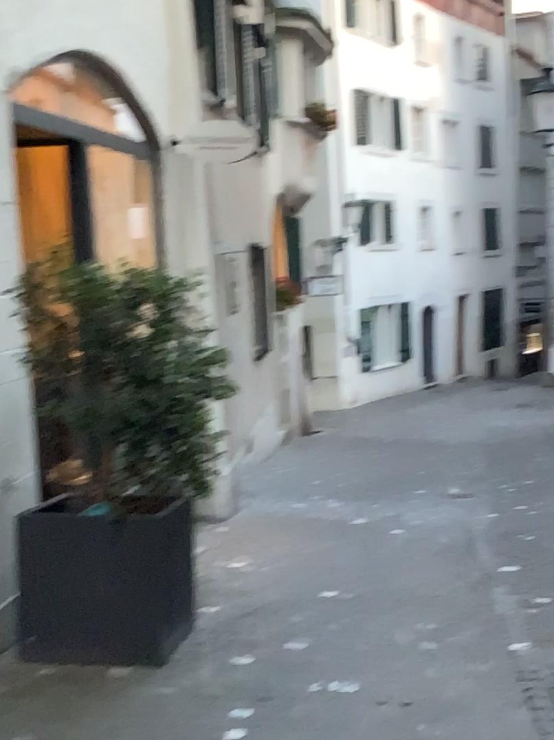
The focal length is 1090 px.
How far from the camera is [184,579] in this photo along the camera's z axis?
180 inches

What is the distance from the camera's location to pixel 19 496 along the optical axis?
15.6 ft

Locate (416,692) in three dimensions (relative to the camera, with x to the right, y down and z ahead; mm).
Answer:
(516, 1194, 3975)

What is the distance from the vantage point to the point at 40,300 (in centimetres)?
455

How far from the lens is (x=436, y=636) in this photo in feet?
15.2

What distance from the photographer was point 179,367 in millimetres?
4482

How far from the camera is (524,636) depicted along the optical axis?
458 centimetres

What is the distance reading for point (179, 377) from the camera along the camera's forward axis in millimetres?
4460

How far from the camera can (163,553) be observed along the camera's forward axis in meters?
4.44

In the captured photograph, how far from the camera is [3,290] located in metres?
4.71

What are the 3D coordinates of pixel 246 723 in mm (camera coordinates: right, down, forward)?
(-105, 1210, 3691)
